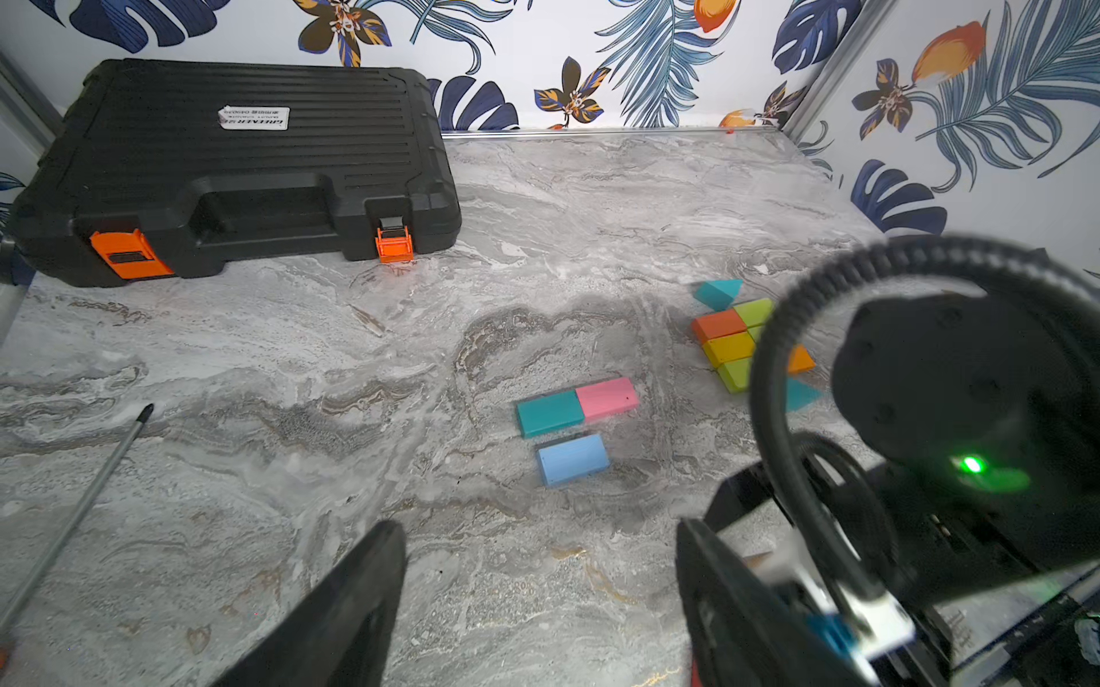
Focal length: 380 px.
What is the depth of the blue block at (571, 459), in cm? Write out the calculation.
Physical size ≈ 6.3 cm
Edge pixels: (541, 469), (605, 450)
Apparent size = sqrt((605 - 541)^2 + (469 - 450)^2) = 67 px
Depth = focal length * physical size / apparent size = 380 * 6.3 / 67 = 35.7 cm
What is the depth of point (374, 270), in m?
0.432
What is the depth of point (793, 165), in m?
0.713
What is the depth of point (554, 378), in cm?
39.6
